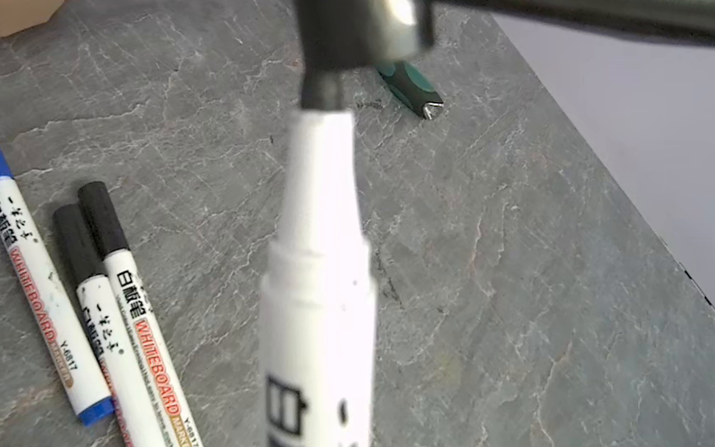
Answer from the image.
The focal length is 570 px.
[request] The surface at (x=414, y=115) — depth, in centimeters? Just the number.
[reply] 45.0
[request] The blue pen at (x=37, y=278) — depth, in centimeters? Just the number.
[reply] 22.0
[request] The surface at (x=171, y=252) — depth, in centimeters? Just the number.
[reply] 27.5
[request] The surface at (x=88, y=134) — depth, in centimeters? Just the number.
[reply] 27.6
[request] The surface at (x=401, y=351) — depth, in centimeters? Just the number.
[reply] 33.7
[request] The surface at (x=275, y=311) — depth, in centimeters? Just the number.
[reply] 6.3
